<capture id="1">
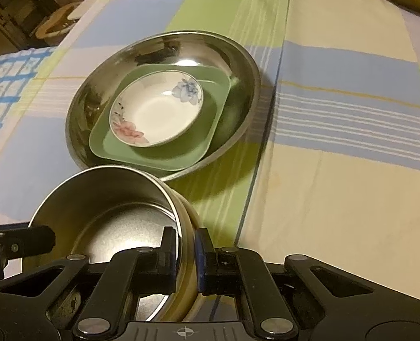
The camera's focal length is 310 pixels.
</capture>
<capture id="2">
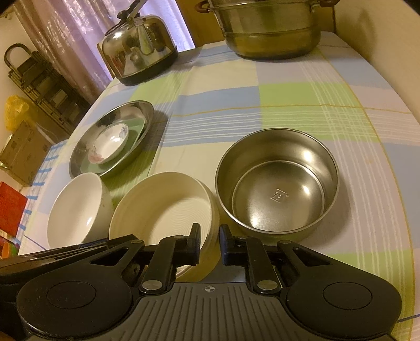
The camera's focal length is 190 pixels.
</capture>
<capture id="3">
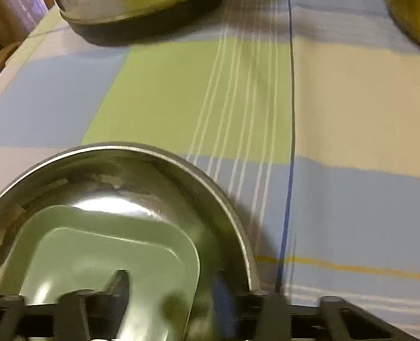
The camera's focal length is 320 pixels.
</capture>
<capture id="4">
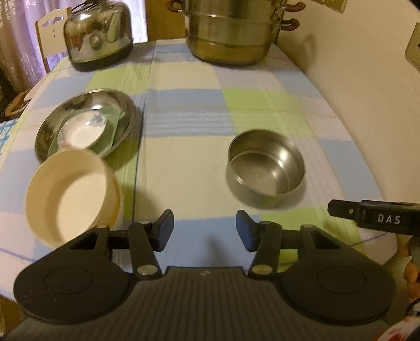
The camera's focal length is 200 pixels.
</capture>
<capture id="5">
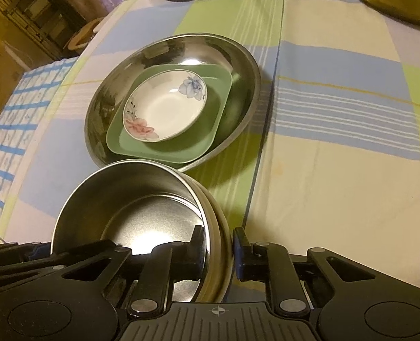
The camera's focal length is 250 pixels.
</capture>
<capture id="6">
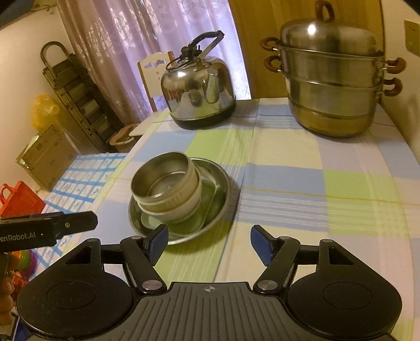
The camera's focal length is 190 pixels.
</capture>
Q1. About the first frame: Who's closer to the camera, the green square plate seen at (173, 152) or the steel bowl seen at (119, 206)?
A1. When the green square plate seen at (173, 152) and the steel bowl seen at (119, 206) are compared by distance to the camera, the closer is the steel bowl.

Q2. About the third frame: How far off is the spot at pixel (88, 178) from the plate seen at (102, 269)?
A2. Straight-line distance, the plate seen at (102, 269) to the spot at pixel (88, 178): 6.4 centimetres.

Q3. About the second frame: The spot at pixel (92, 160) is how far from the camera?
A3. The spot at pixel (92, 160) is at a depth of 33.5 centimetres.

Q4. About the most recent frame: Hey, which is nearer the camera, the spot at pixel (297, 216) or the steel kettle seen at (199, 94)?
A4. Comparing the spot at pixel (297, 216) and the steel kettle seen at (199, 94), the smaller distance from the camera belongs to the spot at pixel (297, 216).

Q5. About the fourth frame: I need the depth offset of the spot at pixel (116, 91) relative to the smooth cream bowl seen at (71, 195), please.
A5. From the viewpoint, the spot at pixel (116, 91) is farther than the smooth cream bowl seen at (71, 195) by approximately 13.8 centimetres.

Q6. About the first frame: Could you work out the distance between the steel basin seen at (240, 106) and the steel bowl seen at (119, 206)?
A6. Measured point to point, the steel basin seen at (240, 106) and the steel bowl seen at (119, 206) are 14.8 centimetres apart.

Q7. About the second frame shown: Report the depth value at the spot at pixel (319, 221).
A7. The spot at pixel (319, 221) appears at a camera distance of 13.9 centimetres.

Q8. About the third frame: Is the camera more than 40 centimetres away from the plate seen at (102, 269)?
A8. no

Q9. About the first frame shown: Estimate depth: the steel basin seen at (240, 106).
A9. Relative to the camera, the steel basin seen at (240, 106) sits at a depth of 29.5 centimetres.

